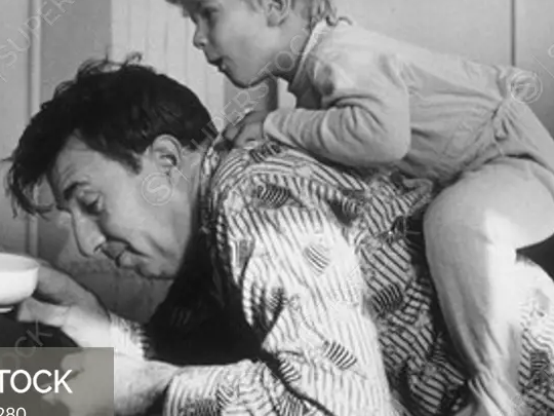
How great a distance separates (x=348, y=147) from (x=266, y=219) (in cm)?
22

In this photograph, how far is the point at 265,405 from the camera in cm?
207

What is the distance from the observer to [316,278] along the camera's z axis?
2.05 meters

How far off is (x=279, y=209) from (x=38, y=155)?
0.57m

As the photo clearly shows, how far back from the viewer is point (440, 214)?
2072 millimetres

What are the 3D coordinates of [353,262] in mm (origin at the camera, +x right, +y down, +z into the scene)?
(158, 112, 2076)

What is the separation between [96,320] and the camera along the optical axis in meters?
2.22

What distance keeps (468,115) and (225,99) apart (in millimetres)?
526

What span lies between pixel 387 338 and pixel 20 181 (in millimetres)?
871

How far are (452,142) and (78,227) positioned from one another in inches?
32.4

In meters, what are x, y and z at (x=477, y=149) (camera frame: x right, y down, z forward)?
(0.42, -0.12, 2.11)

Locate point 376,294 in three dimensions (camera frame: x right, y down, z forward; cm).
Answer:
(21, 18, 209)

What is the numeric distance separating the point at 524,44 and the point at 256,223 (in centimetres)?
74

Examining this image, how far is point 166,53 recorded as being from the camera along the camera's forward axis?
2.20m

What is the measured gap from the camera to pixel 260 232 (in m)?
2.04

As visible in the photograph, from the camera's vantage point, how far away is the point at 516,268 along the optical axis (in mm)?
2121

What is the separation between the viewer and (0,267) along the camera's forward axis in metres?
2.25

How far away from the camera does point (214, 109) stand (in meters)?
2.19
